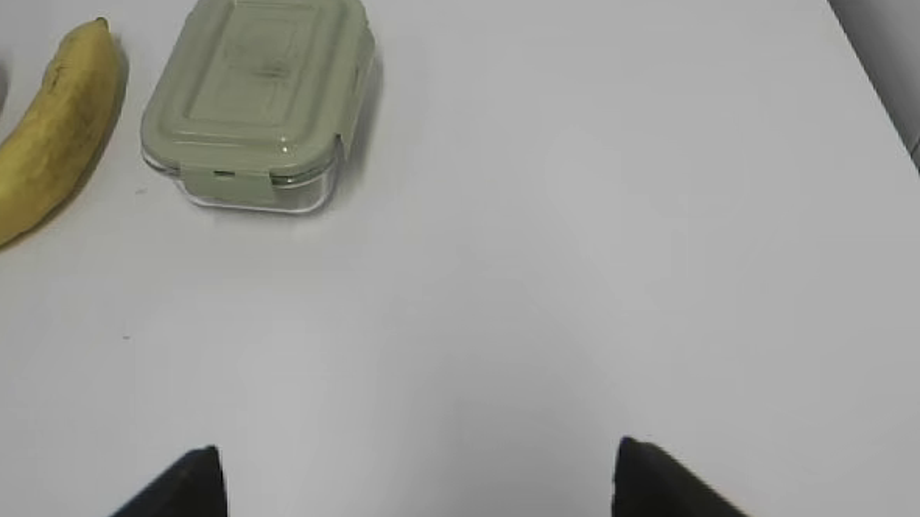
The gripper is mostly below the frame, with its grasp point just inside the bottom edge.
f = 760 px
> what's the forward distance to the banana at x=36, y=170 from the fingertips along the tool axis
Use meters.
0.315
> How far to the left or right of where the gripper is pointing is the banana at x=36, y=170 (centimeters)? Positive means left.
19.6
